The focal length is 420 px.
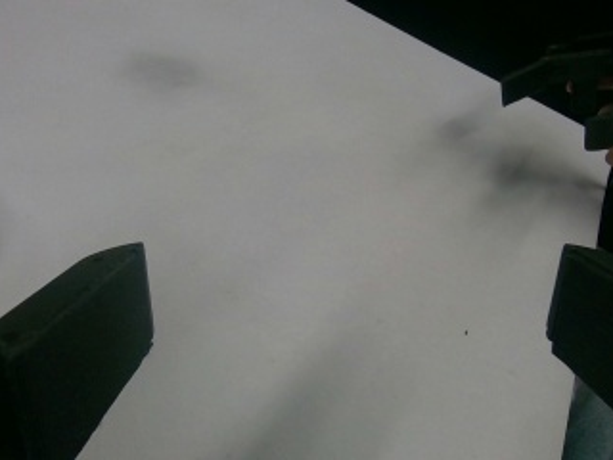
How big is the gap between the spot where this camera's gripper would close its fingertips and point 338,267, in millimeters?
118

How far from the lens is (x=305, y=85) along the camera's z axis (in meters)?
0.37

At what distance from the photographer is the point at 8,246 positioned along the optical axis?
0.18m

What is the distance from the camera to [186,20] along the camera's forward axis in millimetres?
396

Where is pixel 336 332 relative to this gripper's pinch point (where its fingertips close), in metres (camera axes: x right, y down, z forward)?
(0.003, 0.043, 0.087)

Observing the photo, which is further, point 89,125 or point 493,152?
point 493,152

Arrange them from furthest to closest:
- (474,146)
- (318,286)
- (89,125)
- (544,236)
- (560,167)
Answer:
1. (560,167)
2. (474,146)
3. (544,236)
4. (89,125)
5. (318,286)

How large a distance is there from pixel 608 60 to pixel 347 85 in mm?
209

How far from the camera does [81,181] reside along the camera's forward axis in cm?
21.9

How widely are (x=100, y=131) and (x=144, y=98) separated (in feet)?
0.16

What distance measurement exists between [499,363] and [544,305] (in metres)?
0.07

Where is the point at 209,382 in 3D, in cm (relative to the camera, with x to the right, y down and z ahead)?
(-3.9, 6.1, 16.5)

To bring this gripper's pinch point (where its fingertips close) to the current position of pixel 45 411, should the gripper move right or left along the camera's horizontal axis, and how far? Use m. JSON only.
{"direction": "left", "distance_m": 0.049}

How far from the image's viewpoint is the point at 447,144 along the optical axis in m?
0.38

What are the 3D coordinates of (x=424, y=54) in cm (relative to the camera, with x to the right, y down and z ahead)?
(15.3, -22.8, 53.5)

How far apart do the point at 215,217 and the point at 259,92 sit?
0.15 m

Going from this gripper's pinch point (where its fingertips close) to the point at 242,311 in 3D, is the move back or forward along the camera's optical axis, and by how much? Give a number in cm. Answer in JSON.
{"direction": "forward", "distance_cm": 7.9}

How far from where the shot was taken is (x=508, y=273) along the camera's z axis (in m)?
0.27

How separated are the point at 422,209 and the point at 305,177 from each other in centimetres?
8.6

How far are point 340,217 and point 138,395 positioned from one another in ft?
0.50

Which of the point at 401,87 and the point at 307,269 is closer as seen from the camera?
the point at 307,269

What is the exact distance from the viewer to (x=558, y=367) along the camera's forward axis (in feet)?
0.74

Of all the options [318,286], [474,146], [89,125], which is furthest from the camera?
[474,146]

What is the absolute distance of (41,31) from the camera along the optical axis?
1.011 feet

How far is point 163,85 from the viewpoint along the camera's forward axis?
0.30m

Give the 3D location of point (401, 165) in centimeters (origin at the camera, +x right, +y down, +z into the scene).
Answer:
(7.5, -5.1, 32.6)

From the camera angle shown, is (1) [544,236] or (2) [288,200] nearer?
(2) [288,200]
